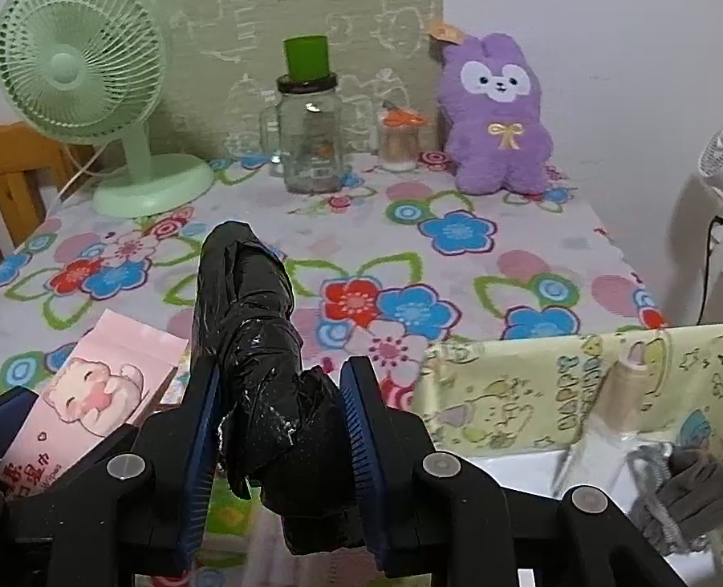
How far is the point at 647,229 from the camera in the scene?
2.529ft

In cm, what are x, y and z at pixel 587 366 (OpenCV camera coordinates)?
(11.8, 3.9, 23.6)

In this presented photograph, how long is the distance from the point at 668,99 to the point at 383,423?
0.795 m

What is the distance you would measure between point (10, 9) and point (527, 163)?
2.023ft

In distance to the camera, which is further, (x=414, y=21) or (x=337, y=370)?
(x=414, y=21)

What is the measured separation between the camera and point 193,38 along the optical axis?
597 millimetres

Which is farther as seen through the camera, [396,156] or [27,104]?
[396,156]

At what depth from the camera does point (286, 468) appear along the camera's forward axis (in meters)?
0.093

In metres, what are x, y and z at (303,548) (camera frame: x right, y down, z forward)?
(-0.011, 0.057, 0.099)

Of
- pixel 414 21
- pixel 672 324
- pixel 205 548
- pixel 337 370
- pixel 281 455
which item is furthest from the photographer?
pixel 672 324

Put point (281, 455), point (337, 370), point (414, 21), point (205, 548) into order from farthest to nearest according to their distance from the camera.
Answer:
point (414, 21) → point (337, 370) → point (205, 548) → point (281, 455)

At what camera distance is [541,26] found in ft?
1.921

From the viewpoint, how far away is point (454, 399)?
9.75 inches

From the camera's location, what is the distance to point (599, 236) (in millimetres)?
496

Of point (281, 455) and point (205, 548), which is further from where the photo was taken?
point (205, 548)

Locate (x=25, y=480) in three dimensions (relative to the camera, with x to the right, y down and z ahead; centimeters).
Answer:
(-9.9, 6.1, 11.8)

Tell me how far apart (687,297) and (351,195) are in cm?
75.0

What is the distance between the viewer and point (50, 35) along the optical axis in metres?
0.379

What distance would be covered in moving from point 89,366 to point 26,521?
9.0 centimetres

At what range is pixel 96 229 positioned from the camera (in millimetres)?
536

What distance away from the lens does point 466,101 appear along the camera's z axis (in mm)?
558

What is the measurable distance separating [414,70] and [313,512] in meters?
0.646

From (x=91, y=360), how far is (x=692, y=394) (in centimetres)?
31.3
